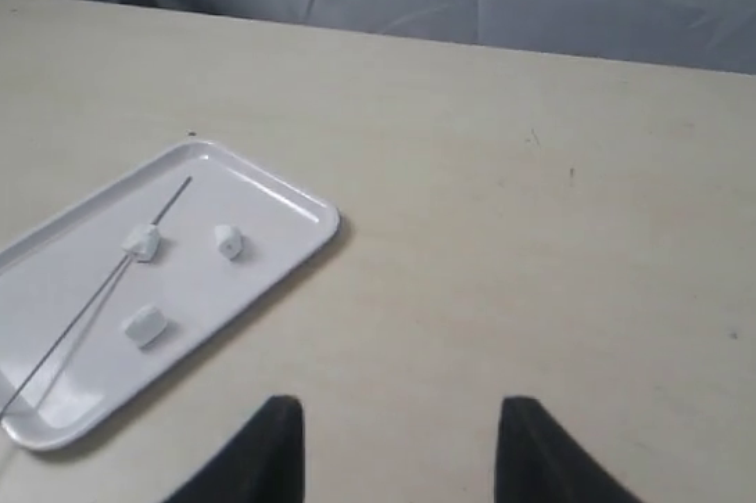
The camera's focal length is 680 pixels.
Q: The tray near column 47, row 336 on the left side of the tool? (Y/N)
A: Y
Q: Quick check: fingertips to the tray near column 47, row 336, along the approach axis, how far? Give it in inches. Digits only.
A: 13.0
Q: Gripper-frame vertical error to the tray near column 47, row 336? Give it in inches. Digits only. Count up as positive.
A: -5.6
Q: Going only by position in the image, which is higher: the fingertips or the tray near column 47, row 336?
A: the tray near column 47, row 336
